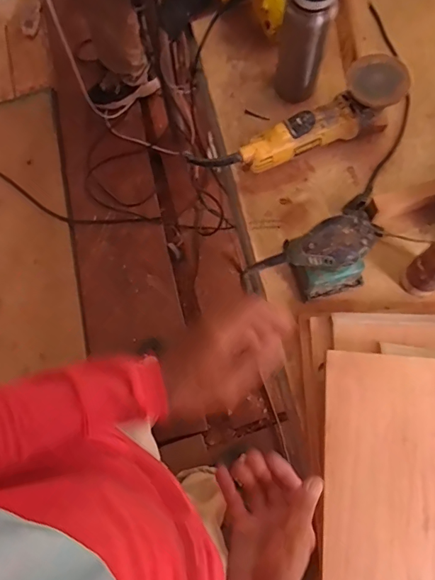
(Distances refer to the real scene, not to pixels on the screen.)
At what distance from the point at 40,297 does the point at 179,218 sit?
23.32 inches

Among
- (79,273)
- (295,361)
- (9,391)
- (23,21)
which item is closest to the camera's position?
(9,391)

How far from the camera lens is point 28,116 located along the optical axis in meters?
1.804

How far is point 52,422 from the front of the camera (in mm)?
382

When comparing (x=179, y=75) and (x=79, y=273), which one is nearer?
(x=179, y=75)

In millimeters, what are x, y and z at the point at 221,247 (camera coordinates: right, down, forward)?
(13, -148, 1489)

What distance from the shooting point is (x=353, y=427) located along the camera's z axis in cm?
57.4

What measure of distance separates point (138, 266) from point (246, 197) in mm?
881

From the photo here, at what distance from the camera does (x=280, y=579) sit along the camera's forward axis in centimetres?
39.4

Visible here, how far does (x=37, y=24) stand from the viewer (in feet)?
6.171

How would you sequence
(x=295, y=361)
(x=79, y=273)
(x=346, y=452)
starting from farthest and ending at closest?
(x=79, y=273), (x=295, y=361), (x=346, y=452)

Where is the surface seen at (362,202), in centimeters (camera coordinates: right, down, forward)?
(24.9, -15.0, 74.0)

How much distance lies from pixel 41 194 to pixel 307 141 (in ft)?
4.119

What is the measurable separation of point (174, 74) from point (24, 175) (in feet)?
2.774

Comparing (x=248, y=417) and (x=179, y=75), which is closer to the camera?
(x=179, y=75)

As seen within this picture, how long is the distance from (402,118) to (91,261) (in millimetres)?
1150

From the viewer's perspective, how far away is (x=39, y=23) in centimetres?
188.4

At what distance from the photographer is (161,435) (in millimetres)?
1299

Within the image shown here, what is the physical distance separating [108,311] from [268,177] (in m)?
0.970

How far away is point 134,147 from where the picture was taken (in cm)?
168.4

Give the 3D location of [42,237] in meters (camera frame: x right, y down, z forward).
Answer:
(-0.662, -0.199, 1.628)

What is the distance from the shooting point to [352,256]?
60.3 centimetres

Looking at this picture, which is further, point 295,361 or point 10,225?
point 10,225
